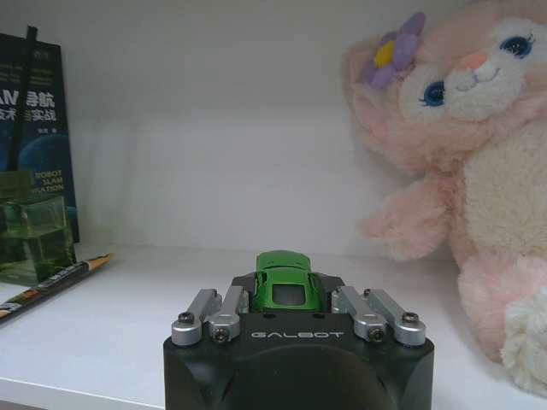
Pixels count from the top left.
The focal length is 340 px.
What's the spatial distance between the surface at (279, 211) and the surface at (124, 43) in inches? Round it.
=> 11 inches
What's the depth of the surface at (124, 43) in this frame in inches? Round it.
=> 15 inches
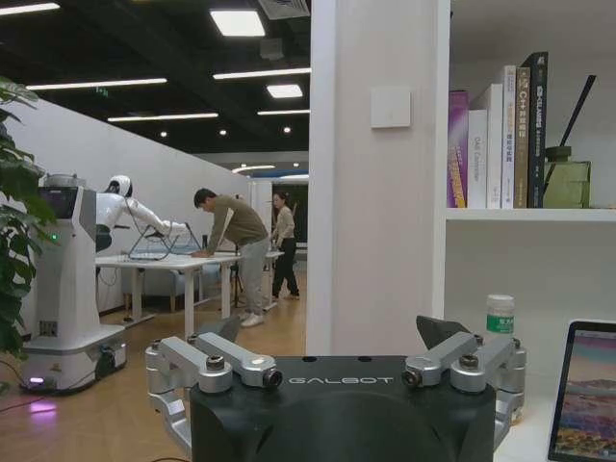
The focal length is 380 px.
What's the spatial distance between the surface at (44, 108) and the surface at (141, 40) in inches? Round it.
=> 83 inches
What's the depth of the surface at (141, 40) in this frame in inches? Round it.
=> 195 inches
